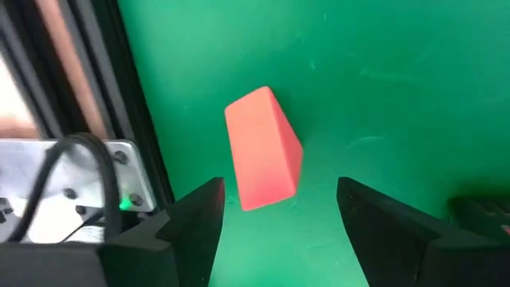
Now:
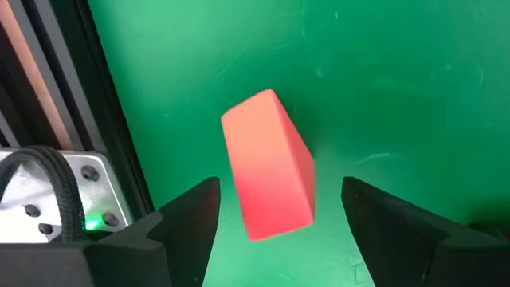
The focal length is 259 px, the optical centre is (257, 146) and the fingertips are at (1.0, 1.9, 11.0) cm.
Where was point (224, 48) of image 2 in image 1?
[231, 50]
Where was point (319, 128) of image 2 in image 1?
[311, 116]
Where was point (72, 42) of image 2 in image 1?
[110, 50]
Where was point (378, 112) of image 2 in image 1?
[362, 101]
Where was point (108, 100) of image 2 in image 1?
[136, 96]
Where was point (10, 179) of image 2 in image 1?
[54, 165]
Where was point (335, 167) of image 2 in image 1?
[324, 151]
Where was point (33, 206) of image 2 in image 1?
[70, 190]
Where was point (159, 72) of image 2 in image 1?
[177, 72]
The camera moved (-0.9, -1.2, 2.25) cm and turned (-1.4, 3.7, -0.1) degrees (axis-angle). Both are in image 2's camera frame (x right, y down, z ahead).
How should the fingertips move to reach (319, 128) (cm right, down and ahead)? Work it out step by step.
Match in image 1: (311, 116)
Lens distortion: small
Corrected for the turn = (311, 116) rotated by (1.4, -3.7, 0.1) degrees = (294, 110)
Shift in x = 294 - 319 = -25 px
Pixels from centre = 294 - 257 = 37 px
Depth = (focal length * move right - pixels from centre * move ahead) / shift = (259 * (-0.9) - 37 * 2.25) / (-25) = (-233.1 - 83.25) / (-25) = -316.35 / (-25) = 12.7 cm
Right of the camera = (x - centre x) * depth / focal length = (319 - 257) * 12.7 / 259 = 3.0 cm
Down from the camera = (y - centre y) * depth / focal length = (128 - 146) * 12.7 / 259 = -0.9 cm
Offset = (right, down, depth) - fingertips = (3.0, -0.9, 12.7) - (1.0, 1.9, 11.0) = (2.0, -2.8, 1.7) cm
Between the fingers? no
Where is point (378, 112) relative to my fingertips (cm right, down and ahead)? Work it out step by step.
Match in image 1: (362, 101)
Lens distortion: small
Corrected for the turn = (362, 101) rotated by (1.4, -3.7, 0.1) degrees = (343, 96)
Shift in x = 343 - 378 = -35 px
Pixels from centre = 343 - 257 = 86 px
Depth = (focal length * move right - pixels from centre * move ahead) / shift = (259 * (-0.9) - 86 * 2.25) / (-35) = (-233.1 - 193.5) / (-35) = -426.6 / (-35) = 12.2 cm
Right of the camera = (x - centre x) * depth / focal length = (378 - 257) * 12.2 / 259 = 5.7 cm
Down from the camera = (y - centre y) * depth / focal length = (112 - 146) * 12.2 / 259 = -1.6 cm
Offset = (right, down, depth) - fingertips = (5.7, -1.6, 12.2) - (1.0, 1.9, 11.0) = (4.7, -3.5, 1.2) cm
Between the fingers? no
